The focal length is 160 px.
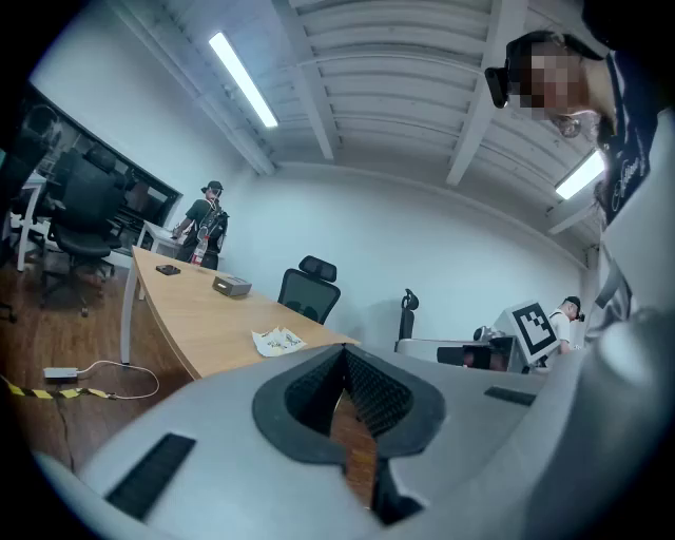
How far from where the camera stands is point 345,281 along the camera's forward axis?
1778mm

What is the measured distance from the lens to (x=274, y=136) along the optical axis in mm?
2233

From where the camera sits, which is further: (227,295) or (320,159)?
(320,159)

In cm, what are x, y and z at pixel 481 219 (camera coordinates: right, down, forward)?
(180.1, -60.4, 157.9)

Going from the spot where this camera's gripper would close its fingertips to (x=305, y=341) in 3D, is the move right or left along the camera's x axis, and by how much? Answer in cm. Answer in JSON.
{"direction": "left", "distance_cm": 14.8}

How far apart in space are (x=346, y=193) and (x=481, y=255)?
187.2cm

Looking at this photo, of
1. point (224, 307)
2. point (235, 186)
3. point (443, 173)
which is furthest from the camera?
point (235, 186)

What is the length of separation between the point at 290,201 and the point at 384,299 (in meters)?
1.870

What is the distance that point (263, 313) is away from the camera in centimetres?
70.9

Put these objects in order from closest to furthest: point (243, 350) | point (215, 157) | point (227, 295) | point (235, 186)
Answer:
1. point (243, 350)
2. point (227, 295)
3. point (215, 157)
4. point (235, 186)

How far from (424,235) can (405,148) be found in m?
1.242

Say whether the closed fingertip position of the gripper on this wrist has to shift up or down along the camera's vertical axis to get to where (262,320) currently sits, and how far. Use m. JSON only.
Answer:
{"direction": "down", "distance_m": 0.173}

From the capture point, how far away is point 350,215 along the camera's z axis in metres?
1.937

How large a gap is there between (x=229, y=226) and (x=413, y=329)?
3.139 m

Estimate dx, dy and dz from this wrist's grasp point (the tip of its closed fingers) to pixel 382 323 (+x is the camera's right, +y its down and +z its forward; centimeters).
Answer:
(44.6, 53.9, 149.1)

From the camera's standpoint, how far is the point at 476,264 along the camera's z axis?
1.508m

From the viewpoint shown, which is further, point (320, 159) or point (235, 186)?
point (235, 186)

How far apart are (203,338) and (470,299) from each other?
214.2 centimetres

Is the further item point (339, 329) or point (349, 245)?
point (349, 245)

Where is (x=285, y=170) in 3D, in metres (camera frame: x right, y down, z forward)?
(-0.937, -1.687, 2.432)

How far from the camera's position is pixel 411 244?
170.8cm

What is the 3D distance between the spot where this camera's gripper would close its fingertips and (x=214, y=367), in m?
0.333

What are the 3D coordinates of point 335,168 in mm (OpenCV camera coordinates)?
(-51, -1442, 2090)

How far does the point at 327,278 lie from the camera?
56.20 inches

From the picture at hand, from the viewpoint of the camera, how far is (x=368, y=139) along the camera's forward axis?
6.091 ft

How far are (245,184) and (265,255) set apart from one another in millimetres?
1575

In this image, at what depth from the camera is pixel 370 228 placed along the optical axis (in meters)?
1.847
